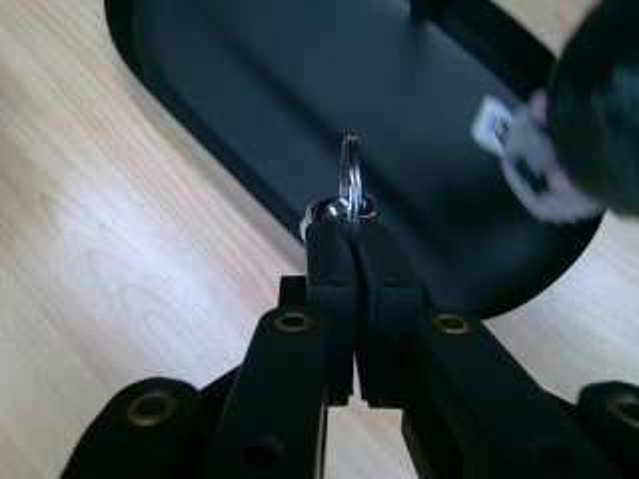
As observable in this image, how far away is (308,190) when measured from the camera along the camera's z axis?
0.800ft

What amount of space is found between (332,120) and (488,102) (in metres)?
0.086

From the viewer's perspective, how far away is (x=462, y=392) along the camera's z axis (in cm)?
5.7

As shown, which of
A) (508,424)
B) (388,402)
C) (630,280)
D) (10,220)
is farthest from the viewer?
(10,220)

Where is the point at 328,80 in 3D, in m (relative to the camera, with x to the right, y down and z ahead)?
(0.005, -0.091, 0.248)

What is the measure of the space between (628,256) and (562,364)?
0.218 ft

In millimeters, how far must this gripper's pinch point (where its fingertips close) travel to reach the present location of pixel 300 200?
136

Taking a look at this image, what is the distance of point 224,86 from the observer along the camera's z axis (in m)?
0.253

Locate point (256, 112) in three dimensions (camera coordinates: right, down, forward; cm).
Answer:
(-3.6, -7.3, 25.0)

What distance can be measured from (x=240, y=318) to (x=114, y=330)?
0.074 metres

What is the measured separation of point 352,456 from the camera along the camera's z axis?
22.9cm

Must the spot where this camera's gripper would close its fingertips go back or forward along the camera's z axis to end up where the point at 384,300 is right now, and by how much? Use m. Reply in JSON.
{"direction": "back", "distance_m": 0.035}

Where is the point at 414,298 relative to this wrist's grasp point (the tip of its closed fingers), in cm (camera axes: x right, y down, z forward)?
(1.0, 0.4, -3.5)

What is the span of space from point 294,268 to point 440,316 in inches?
6.66

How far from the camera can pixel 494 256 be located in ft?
0.764

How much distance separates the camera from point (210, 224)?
24.7 cm

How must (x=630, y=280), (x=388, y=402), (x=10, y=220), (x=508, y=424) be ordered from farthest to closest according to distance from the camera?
(x=10, y=220) > (x=630, y=280) > (x=388, y=402) > (x=508, y=424)

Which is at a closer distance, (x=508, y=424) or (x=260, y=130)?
(x=508, y=424)

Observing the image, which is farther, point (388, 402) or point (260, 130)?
point (260, 130)

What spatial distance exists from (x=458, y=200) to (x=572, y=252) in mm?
63

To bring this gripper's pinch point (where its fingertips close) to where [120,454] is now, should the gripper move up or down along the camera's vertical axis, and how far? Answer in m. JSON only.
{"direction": "down", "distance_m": 0.018}

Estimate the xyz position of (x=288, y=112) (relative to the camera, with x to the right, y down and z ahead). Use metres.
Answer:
(-0.018, -0.073, 0.248)

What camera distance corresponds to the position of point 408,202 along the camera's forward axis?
239 millimetres

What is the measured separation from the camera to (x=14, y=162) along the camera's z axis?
0.260m

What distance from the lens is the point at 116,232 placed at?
0.251 metres

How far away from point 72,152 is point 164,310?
0.112 metres

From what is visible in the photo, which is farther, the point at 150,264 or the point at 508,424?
the point at 150,264
